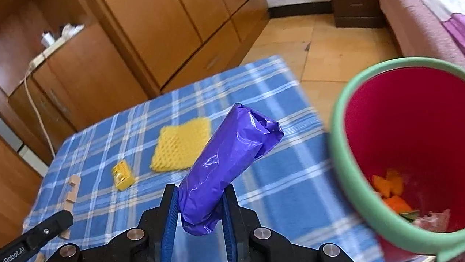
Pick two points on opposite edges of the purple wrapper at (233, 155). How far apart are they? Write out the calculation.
Actual size ≈ 7.4 cm
Edge pixels: (183, 228), (262, 114)
Size in the image = √((262 - 183)² + (228 - 114)²) = 139 px
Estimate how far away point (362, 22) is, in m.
1.233
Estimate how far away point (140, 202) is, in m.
0.278
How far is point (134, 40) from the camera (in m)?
0.837
